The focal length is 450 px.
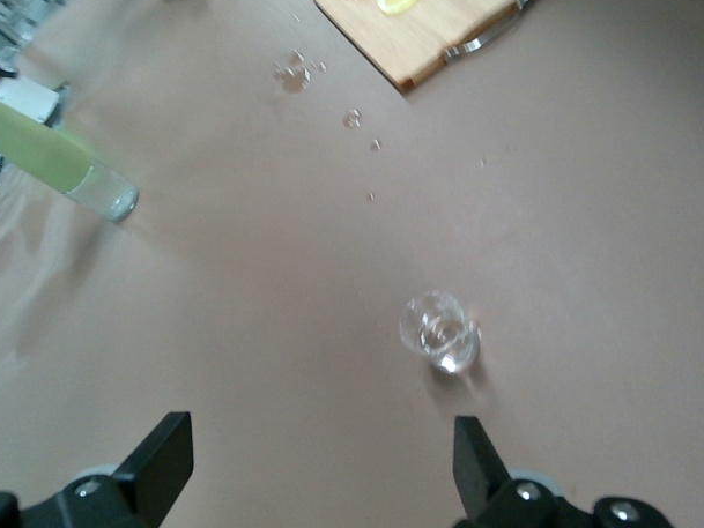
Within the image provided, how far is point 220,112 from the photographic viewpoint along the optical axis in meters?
0.71

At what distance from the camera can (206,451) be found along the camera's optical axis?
43.7 centimetres

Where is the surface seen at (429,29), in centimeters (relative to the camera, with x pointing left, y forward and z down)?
(-9.5, 54.0, -28.7)

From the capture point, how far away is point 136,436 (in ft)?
1.60

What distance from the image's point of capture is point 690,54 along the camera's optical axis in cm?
38.6

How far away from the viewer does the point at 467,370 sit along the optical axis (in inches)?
13.98

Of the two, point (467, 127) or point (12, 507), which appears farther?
point (467, 127)

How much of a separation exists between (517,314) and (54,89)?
51.36 inches

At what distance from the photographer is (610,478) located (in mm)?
283

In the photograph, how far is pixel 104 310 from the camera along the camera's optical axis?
619mm

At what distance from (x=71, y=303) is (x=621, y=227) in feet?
2.34

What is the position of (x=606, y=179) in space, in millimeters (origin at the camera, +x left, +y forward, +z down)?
(-214, 371, -71)

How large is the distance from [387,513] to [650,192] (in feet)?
1.06

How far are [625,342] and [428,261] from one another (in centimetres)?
17.1

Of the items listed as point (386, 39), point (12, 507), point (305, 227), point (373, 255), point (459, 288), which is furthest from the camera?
point (386, 39)

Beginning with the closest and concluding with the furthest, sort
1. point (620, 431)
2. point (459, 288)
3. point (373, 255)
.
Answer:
point (620, 431) → point (459, 288) → point (373, 255)

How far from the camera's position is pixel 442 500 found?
322 millimetres

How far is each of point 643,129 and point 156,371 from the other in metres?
0.55

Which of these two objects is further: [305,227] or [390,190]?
[305,227]

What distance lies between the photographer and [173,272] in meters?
0.59

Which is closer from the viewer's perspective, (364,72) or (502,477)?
(502,477)

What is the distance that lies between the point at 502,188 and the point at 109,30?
122.2cm

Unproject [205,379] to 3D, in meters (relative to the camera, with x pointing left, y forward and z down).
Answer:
(0.157, 0.479, 0.124)
